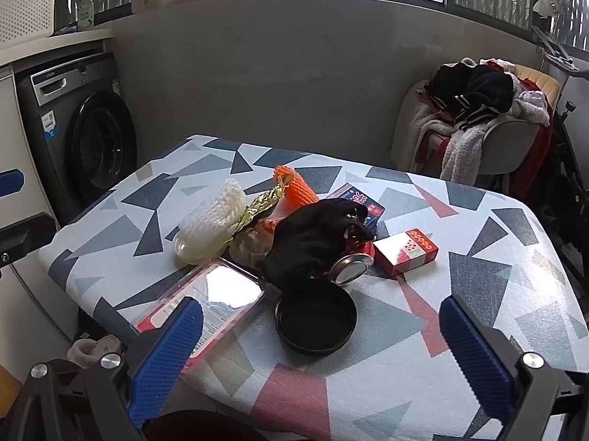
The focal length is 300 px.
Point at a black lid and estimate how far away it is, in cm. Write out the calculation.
Position in the image: (316, 319)
Edges: (275, 313), (356, 322)
Apparent size = √((356 - 275)² + (322 - 313)²) = 81 px
True size ≈ 9.7 cm
Distance = focal length × true size / apparent size = 300 × 9.7 / 81 = 35.9 cm
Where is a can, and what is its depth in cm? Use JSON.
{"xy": [352, 267], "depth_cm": 36.7}
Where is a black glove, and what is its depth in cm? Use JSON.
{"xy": [312, 241], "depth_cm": 36.9}
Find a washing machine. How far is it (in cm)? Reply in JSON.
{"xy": [83, 130], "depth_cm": 77.9}
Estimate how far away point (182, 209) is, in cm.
53.1
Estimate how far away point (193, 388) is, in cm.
27.1
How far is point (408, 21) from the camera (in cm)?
112.1
